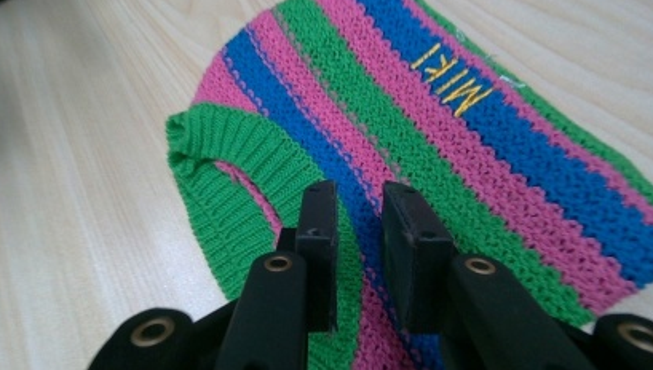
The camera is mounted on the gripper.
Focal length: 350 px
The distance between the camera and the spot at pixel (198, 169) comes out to 14 centimetres.
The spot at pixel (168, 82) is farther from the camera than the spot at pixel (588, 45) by 3 centimetres.
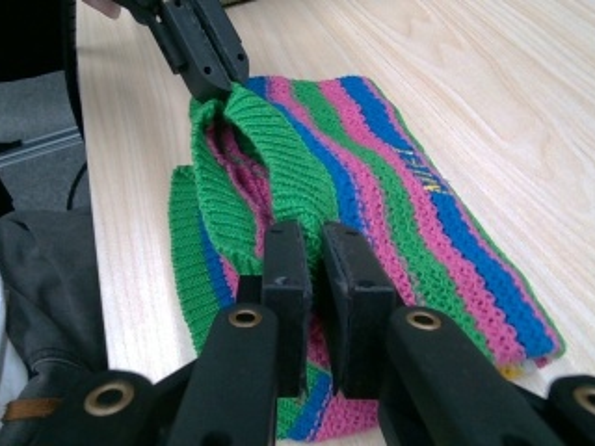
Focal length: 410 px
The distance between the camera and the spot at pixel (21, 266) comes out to 30 centimetres.
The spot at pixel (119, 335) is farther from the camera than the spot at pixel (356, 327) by 11 centimetres.
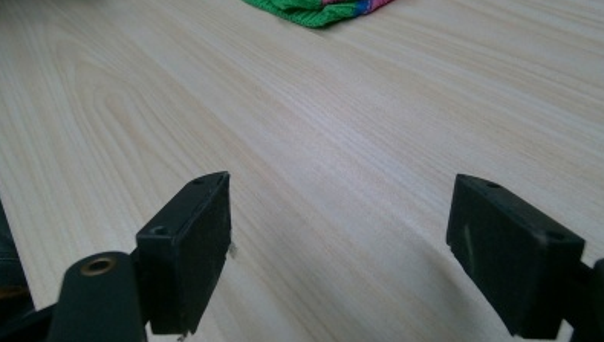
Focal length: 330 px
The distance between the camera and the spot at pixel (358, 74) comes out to 17 centimetres.
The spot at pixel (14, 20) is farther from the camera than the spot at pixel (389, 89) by 12 centimetres.
